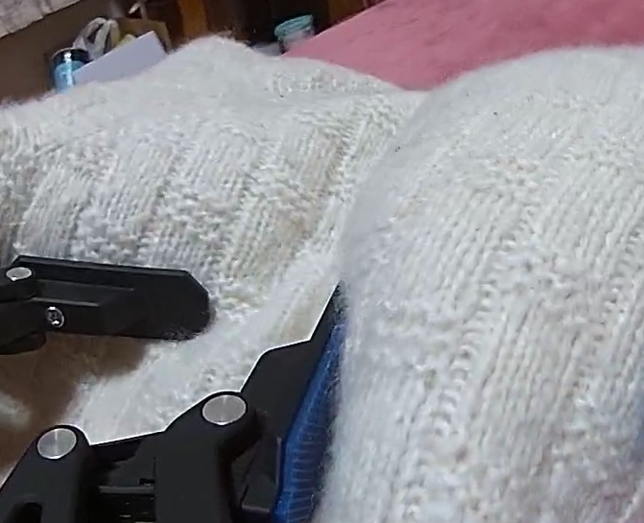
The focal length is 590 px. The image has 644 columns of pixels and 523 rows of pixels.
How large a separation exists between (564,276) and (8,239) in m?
0.147

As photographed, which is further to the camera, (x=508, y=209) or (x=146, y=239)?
(x=146, y=239)

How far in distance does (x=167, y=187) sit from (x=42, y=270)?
4.5 cm

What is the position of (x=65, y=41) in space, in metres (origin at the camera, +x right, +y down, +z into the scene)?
(-0.758, -0.556, 1.482)

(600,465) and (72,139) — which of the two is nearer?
(600,465)

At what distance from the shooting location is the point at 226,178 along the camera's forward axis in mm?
171

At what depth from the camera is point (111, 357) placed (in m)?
0.171

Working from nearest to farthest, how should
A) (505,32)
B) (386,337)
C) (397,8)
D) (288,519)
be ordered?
(288,519) < (386,337) < (505,32) < (397,8)

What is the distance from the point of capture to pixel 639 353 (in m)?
0.094

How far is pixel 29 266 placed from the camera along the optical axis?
0.470ft

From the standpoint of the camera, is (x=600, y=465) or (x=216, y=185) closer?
(x=600, y=465)

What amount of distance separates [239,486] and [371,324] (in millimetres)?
41

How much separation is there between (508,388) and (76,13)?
1702 millimetres

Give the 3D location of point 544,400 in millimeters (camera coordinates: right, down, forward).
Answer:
(35, 24, 92)

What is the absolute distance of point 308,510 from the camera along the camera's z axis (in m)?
0.086

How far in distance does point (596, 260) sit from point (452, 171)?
0.036 meters

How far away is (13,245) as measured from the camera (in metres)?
0.157

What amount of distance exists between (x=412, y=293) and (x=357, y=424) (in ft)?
0.085

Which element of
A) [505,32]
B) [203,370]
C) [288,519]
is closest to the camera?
[288,519]

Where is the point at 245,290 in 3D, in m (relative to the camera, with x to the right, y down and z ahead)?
(-0.022, 0.008, 0.167)

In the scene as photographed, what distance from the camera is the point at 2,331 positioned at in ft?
0.418

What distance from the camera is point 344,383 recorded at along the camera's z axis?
104 mm

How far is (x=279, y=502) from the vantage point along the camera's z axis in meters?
0.076
